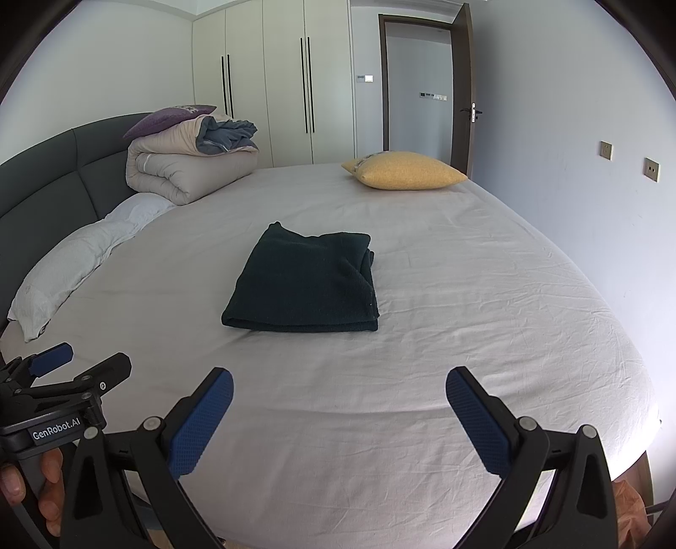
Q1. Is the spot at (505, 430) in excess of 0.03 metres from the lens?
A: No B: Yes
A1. B

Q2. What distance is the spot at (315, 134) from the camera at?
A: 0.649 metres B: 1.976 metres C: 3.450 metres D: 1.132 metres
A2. B

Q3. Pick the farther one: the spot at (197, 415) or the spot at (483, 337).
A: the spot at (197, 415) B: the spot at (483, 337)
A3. B

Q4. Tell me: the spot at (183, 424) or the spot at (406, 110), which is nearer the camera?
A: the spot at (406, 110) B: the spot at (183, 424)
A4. B

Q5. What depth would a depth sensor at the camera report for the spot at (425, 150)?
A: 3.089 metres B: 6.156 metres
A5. A

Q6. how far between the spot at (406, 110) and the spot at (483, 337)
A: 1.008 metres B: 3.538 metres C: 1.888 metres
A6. B

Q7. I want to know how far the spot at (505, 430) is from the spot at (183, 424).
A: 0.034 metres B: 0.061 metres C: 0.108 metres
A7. C

